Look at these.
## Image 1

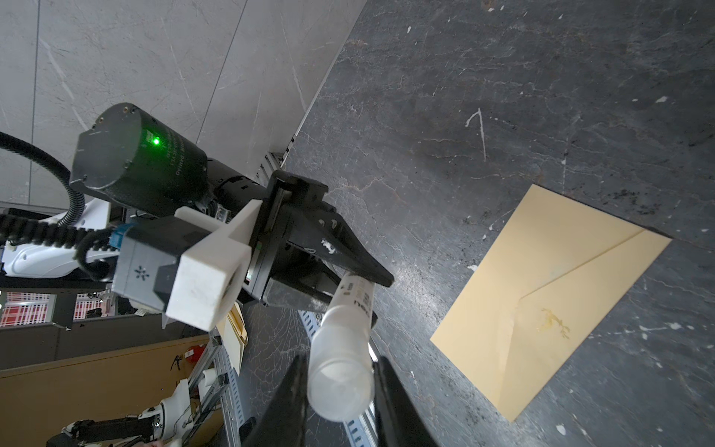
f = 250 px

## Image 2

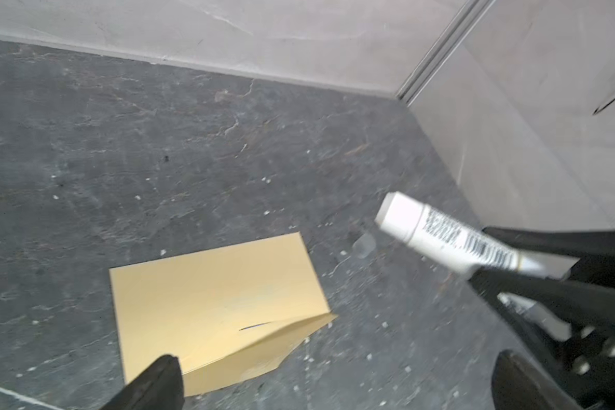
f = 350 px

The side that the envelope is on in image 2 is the left.
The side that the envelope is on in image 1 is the right.
